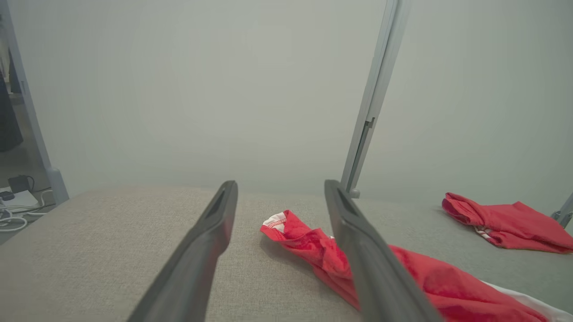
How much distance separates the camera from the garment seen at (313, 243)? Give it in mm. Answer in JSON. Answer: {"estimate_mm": 267}
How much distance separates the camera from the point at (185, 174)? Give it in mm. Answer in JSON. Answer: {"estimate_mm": 724}
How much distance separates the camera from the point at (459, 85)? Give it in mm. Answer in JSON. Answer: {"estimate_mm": 666}
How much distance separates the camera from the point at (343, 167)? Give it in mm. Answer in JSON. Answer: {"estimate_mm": 756}
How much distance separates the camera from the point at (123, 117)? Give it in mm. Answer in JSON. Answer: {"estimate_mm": 636}
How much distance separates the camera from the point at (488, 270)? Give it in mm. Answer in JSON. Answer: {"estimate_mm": 311}
